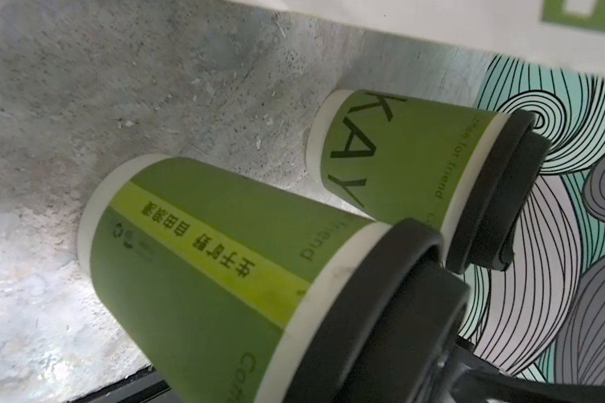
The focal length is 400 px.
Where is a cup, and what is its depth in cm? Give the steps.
Pixel: (442, 165)
Opposite edges: (307, 167), (527, 196)
Size in pixels = √((527 - 307)² + (196 - 167)²) = 222 px
Real size ≈ 12.4 cm
Distance = focal length × real size / size in pixels = 400 × 12.4 / 222 = 22.3 cm
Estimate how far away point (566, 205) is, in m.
0.61
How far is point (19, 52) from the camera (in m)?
0.11
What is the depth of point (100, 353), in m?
0.18
